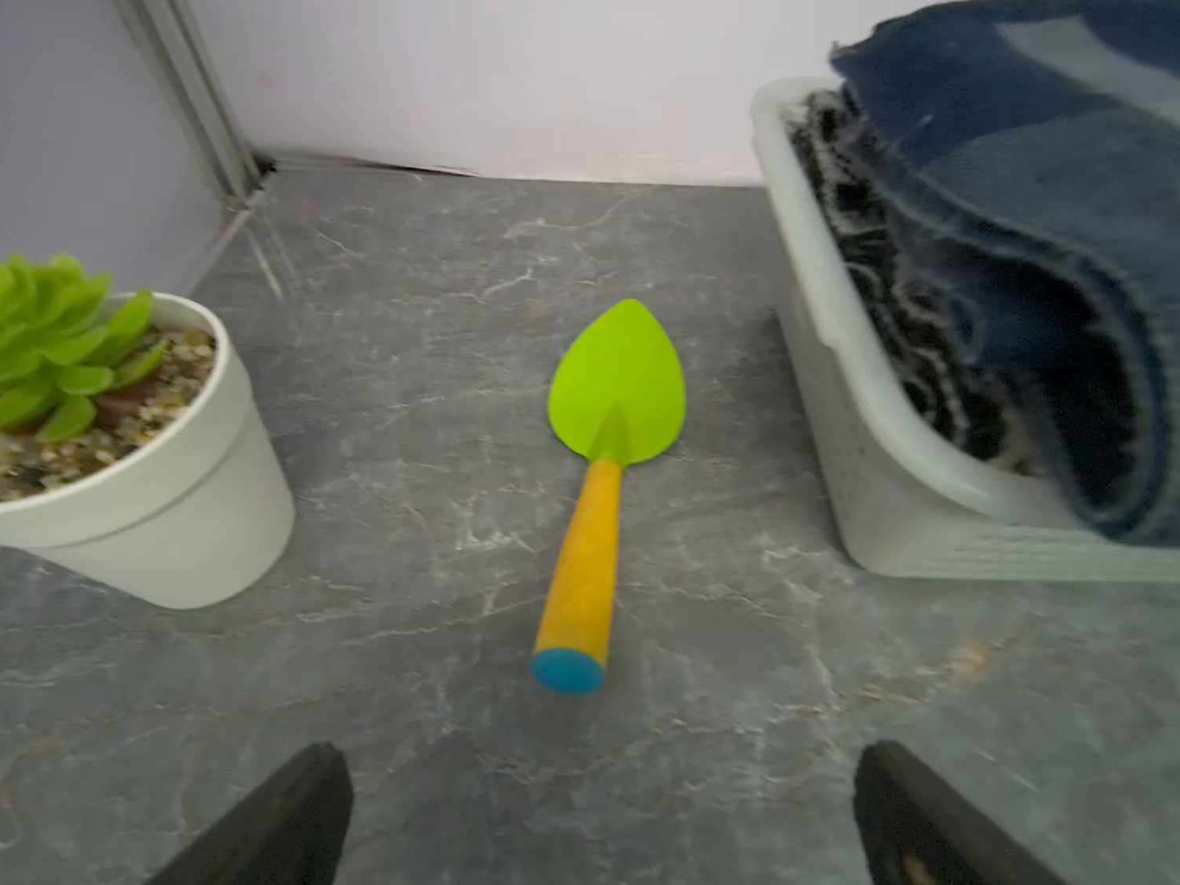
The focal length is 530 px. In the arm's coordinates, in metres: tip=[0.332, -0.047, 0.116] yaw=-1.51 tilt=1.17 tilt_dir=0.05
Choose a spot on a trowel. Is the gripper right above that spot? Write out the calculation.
Trowel: pixel (605, 495)
Spot straight below the gripper: (580, 849)
Gap right in the picture ~ 0.009 m
Gap up in the picture ~ 0.119 m
Picture right, in the arm's axes = (cos(yaw), sin(yaw)) = (cos(-1.51), sin(-1.51)) = (0.061, -0.998)
Picture up, in the arm's axes = (-sin(yaw), cos(yaw)) = (0.998, 0.061)
Move = gap right * picture right + gap up * picture up = 0.009 * (0.061, -0.998) + 0.119 * (0.998, 0.061) = (0.119, -0.002) m
Goal = tip + move = (0.332, -0.047) + (0.119, -0.002) = (0.451, -0.049) m
Distance to move = sqrt(0.119**2 + (-0.002)**2) = 0.119 m
Lined up (within 0.02 m)? 0.119 >= 0.02, so no
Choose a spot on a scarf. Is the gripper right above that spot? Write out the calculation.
Scarf: pixel (1143, 248)
Spot straight below the gripper: (580, 849)
Gap right in the picture ~ 0.107 m
Gap up in the picture ~ 0.076 m
Picture right, in the arm's axes = (cos(yaw), sin(yaw)) = (cos(-1.51), sin(-1.51)) = (0.061, -0.998)
Picture up, in the arm's axes = (-sin(yaw), cos(yaw)) = (0.998, 0.061)
Move = gap right * picture right + gap up * picture up = 0.107 * (0.061, -0.998) + 0.076 * (0.998, 0.061) = (0.082, -0.102) m
Goal = tip + move = (0.332, -0.047) + (0.082, -0.102) = (0.414, -0.149) m
Distance to move = sqrt(0.082**2 + (-0.102)**2) = 0.131 m
Lined up (within 0.02 m)? 0.131 >= 0.02, so no
